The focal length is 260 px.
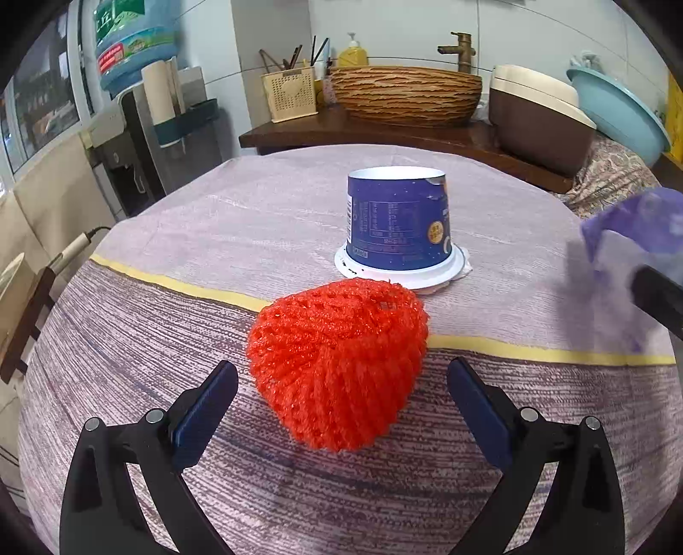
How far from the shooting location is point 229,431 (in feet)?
0.396

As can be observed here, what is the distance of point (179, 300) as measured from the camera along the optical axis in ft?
0.611

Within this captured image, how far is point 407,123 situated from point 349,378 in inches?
21.51

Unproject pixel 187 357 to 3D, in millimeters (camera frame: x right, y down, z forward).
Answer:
(-107, 49, 153)

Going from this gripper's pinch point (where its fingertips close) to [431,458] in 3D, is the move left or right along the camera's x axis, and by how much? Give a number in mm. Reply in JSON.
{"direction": "right", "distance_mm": 45}

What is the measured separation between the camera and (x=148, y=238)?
0.246 m

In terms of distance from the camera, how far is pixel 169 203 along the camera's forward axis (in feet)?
0.986

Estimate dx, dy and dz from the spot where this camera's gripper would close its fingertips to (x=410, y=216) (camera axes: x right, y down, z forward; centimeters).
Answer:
(3.7, -7.4, 0.8)

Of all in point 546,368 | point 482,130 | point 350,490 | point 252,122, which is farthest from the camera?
point 252,122

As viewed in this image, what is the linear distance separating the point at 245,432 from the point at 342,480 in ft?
0.192

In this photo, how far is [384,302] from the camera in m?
0.120

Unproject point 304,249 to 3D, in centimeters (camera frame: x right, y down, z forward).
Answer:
(-3.1, -3.0, 21.1)

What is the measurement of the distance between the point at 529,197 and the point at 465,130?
311 mm

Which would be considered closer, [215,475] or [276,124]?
[215,475]

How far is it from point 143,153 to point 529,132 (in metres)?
0.850

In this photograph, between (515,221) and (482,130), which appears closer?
(515,221)

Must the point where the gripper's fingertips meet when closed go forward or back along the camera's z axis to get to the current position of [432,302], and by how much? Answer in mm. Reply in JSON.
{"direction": "forward", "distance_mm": 39}

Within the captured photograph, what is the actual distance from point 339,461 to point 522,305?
161 mm

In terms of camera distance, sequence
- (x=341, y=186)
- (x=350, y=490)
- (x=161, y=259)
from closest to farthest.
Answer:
1. (x=350, y=490)
2. (x=161, y=259)
3. (x=341, y=186)

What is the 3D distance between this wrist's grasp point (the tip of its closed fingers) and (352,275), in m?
0.055

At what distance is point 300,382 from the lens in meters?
0.101

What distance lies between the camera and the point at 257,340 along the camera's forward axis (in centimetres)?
11.3

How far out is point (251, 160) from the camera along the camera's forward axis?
0.343 metres

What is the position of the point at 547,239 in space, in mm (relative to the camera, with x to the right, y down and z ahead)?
(210, -48, 206)

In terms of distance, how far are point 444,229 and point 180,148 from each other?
2.278ft

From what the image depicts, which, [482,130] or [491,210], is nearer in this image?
[491,210]

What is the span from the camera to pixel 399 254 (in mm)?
148
